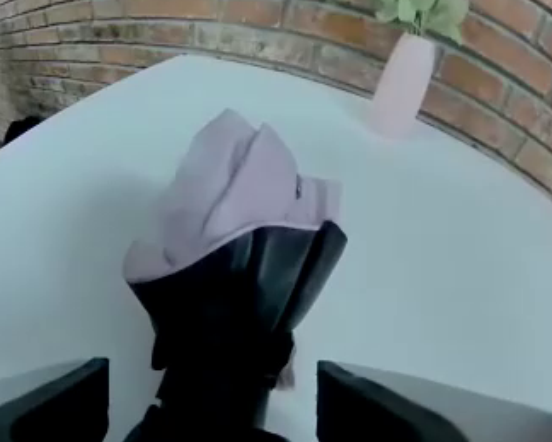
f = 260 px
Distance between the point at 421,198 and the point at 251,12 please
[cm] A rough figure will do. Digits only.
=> 40
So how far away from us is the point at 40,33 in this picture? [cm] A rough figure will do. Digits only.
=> 49
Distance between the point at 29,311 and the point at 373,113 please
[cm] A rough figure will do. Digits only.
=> 43
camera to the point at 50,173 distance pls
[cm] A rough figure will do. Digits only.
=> 19
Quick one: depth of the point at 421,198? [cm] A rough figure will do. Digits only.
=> 27
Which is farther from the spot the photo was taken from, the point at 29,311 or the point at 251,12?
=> point at 251,12
